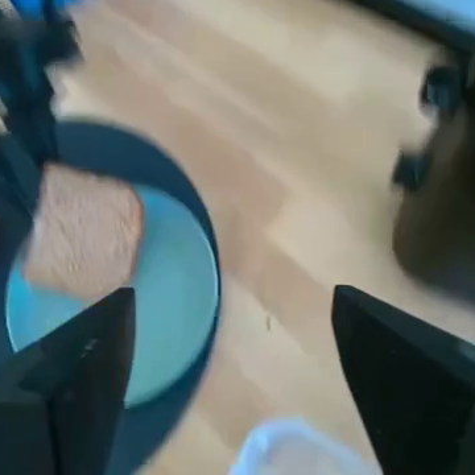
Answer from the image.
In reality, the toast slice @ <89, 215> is 8.6 cm wide.
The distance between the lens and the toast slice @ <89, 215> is 35.7 cm.
